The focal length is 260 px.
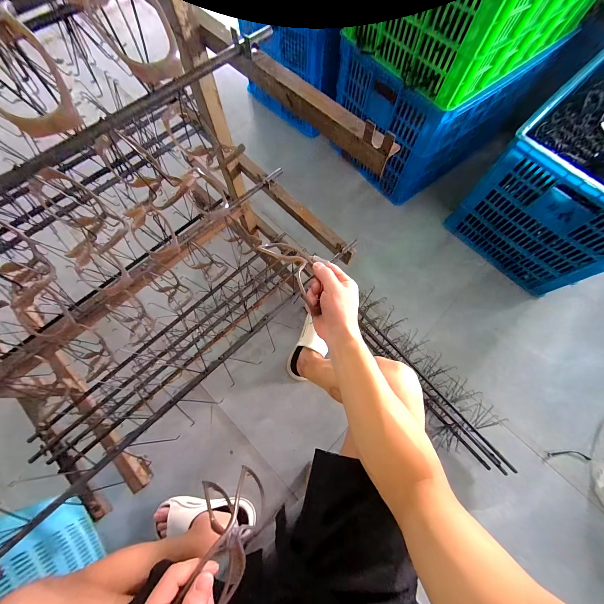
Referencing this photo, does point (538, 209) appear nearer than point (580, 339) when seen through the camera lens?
Yes

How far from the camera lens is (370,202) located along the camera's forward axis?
1.085 m

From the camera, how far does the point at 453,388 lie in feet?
2.570

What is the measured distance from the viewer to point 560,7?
66.1 centimetres

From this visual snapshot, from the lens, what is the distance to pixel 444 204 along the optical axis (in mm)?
1065

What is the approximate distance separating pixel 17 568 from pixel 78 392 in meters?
0.325

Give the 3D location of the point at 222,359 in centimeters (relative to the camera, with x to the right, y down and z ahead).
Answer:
(-13.4, 9.7, 43.4)

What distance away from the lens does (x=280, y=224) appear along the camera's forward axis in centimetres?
106.4

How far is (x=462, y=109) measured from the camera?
753mm

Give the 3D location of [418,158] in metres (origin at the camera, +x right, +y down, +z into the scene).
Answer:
(0.396, -0.489, 0.878)

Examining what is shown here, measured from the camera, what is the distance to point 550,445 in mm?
811

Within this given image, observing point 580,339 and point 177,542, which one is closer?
point 177,542

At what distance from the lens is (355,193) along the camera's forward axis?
1.115 metres

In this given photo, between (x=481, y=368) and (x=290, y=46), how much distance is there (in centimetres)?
129.7

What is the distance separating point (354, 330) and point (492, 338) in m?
0.820

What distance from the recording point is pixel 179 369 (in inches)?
25.50

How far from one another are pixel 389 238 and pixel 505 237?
38.7cm

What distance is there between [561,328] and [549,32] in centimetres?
101.1

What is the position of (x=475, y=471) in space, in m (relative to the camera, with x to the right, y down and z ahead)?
(0.507, 0.496, 0.756)

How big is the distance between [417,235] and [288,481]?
0.978 m

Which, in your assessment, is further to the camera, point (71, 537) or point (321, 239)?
point (71, 537)

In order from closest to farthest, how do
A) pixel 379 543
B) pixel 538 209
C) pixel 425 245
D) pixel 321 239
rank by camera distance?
pixel 379 543 → pixel 321 239 → pixel 538 209 → pixel 425 245

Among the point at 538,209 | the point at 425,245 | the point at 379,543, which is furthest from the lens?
the point at 425,245
